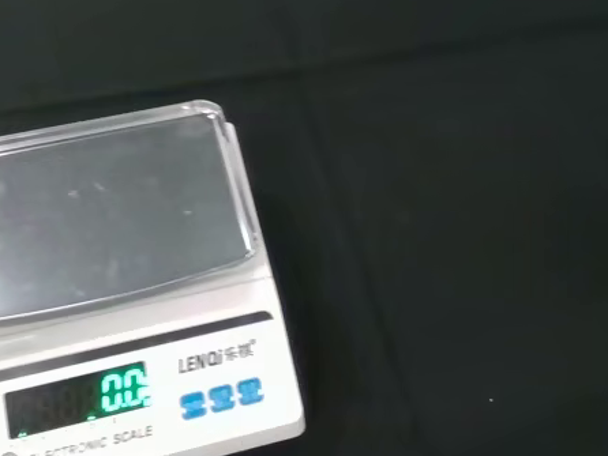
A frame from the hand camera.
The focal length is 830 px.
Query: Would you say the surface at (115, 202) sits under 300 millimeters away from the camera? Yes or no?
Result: No
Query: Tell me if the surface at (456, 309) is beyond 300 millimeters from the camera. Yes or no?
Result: Yes
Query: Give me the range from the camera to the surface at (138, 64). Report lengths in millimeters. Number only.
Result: 749
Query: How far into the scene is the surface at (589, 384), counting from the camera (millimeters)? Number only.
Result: 515
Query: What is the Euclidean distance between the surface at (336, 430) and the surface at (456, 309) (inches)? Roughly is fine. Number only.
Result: 5
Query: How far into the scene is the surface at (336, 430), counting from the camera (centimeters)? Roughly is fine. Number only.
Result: 50
